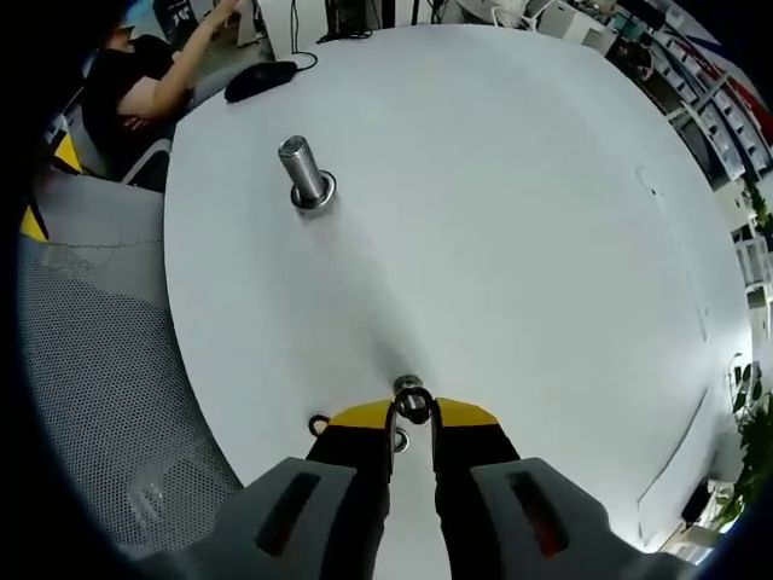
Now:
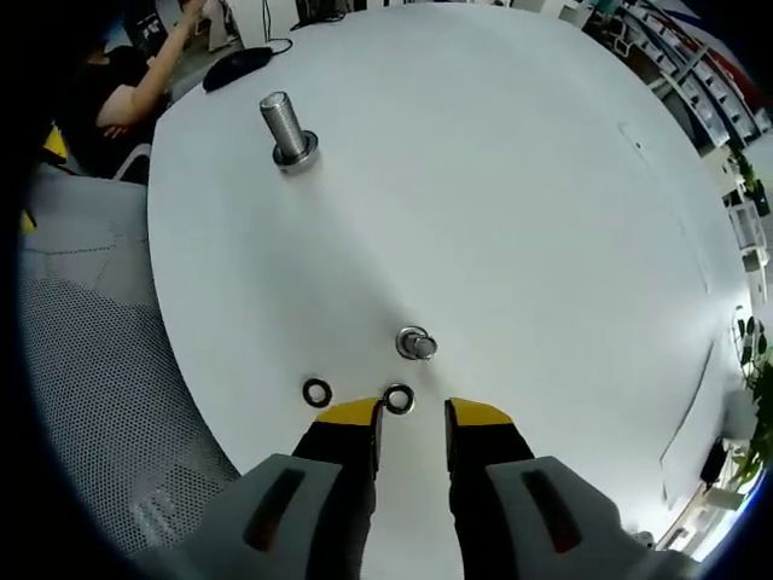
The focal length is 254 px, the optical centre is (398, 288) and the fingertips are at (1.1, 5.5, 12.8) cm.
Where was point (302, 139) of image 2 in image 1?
[321, 183]
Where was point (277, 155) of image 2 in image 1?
[294, 195]
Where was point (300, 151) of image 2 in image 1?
[318, 195]
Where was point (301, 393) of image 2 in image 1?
[306, 425]
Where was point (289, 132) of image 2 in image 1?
[308, 177]
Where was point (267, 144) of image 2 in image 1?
[284, 180]
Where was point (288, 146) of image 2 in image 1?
[306, 189]
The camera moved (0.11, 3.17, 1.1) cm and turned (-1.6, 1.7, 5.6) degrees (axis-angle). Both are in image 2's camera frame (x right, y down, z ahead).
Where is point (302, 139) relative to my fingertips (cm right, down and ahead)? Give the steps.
In image 1: (321, 183)
Lens distortion: too large to triangulate
Depth ≈ 14.6 cm
Right of the camera ≈ -6.7 cm
Down from the camera ≈ -10.4 cm
From the fingertips = (right, down, depth) - fingertips = (-6.7, -10.4, 14.6) - (1.1, 5.5, 12.8) = (-7.8, -15.9, 1.8) cm
If I closed now, would that point be between the fingertips? no
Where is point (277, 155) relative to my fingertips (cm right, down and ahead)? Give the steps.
In image 1: (294, 195)
Lens distortion: too large to triangulate
Depth ≈ 15.3 cm
Right of the camera ≈ -8.9 cm
Down from the camera ≈ -9.8 cm
From the fingertips = (right, down, depth) - fingertips = (-8.9, -9.8, 15.3) - (1.1, 5.5, 12.8) = (-10.0, -15.3, 2.5) cm
If I closed now, would that point be between the fingertips? no
